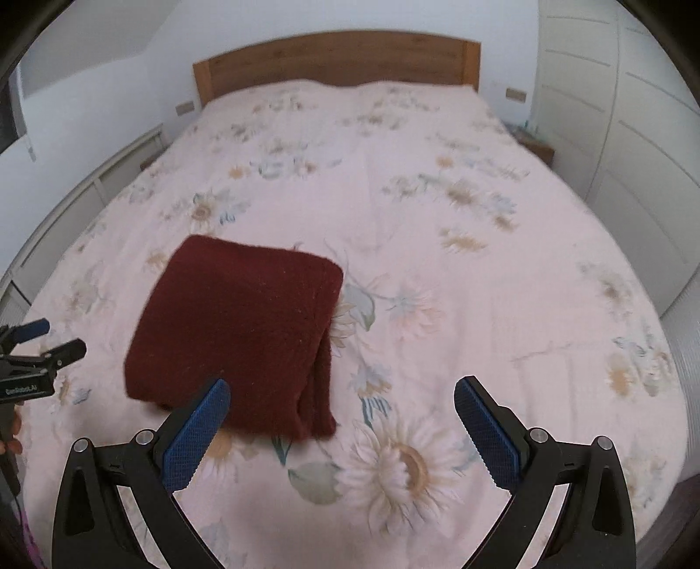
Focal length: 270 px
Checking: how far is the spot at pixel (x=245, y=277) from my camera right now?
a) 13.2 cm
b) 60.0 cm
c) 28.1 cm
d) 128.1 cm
c)
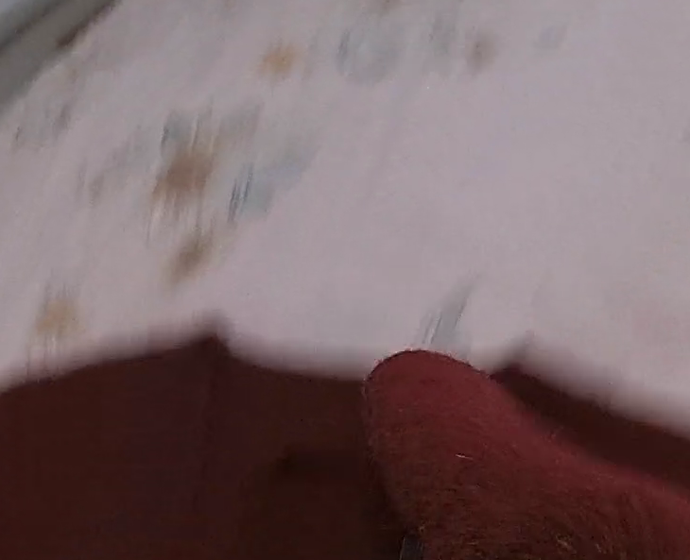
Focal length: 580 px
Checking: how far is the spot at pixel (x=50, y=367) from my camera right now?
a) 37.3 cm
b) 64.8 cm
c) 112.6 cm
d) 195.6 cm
a)
